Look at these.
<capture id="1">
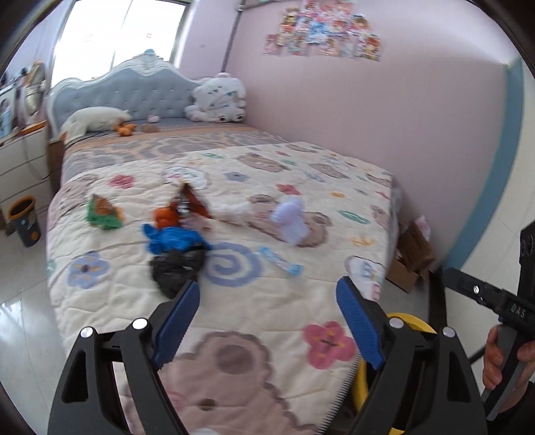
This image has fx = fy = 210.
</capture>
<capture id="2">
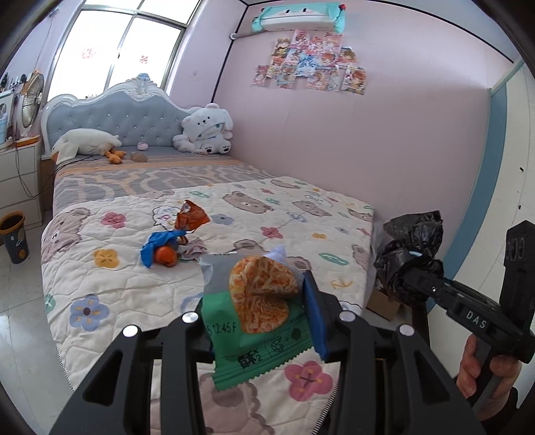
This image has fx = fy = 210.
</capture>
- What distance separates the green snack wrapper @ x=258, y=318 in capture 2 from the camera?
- ~8.5cm.
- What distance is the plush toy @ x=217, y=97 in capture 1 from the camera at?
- ~179.1cm.
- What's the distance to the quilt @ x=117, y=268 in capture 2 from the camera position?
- ~33.2cm.
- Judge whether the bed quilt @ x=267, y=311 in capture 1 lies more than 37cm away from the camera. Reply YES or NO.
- NO.
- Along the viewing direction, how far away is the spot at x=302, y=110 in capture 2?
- ~169.7cm.
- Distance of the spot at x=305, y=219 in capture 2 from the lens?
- ~96.3cm.
